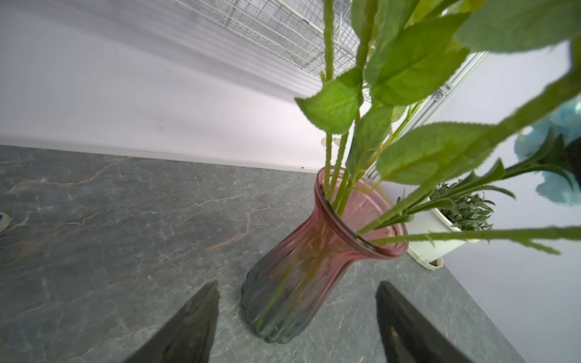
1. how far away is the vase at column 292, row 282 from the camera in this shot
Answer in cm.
21.1
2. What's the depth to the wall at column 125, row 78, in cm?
31.6
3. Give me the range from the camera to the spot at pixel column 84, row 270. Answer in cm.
22.8
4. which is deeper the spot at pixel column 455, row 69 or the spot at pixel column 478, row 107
spot at pixel column 478, row 107
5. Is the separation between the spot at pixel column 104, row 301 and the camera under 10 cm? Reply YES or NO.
NO
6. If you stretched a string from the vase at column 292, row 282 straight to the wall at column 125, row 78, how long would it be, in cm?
37.3
